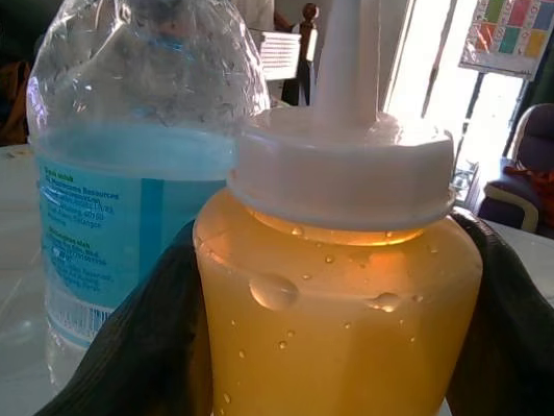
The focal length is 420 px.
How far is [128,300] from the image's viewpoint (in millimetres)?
66

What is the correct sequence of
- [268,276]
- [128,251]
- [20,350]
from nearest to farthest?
[268,276], [128,251], [20,350]

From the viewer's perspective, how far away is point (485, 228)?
75 mm

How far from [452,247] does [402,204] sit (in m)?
0.01

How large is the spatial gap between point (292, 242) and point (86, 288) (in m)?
0.08

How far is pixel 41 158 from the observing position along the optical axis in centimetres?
11.3

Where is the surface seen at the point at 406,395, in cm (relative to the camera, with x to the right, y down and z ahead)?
(2.0, 2.9, 6.4)

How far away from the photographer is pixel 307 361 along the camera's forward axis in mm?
60

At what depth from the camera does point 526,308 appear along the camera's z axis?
0.195ft

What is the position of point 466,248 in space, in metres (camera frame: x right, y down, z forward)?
(0.030, 0.006, 0.066)

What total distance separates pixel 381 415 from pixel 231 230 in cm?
3.7

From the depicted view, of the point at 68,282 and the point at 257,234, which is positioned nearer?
the point at 257,234

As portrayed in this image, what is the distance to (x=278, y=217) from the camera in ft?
0.20

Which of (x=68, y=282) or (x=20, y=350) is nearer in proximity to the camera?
(x=68, y=282)

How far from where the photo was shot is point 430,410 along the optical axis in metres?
0.07

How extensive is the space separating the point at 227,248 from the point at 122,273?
5.4 cm

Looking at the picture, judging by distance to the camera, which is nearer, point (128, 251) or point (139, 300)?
point (139, 300)

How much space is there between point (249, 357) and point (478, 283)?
3.7cm

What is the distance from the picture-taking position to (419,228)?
62 mm

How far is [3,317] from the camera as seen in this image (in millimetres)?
252

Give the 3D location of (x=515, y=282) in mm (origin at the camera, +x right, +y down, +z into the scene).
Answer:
(37, 11, 63)

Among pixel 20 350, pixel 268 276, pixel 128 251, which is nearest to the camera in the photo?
pixel 268 276

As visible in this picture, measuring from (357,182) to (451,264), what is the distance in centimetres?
2.0
